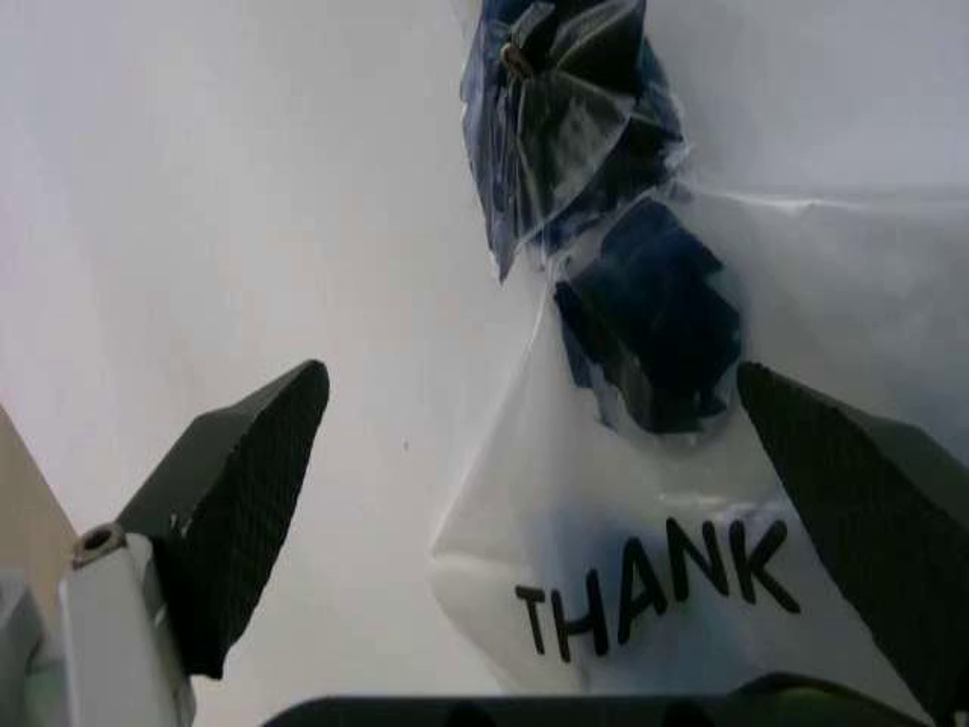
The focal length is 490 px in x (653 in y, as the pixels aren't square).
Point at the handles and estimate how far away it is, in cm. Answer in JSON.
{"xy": [583, 106], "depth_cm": 11.4}
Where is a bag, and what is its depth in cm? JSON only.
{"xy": [666, 515], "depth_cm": 14.6}
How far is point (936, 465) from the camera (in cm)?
7.6
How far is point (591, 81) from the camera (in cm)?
11.3
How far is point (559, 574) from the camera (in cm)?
17.8
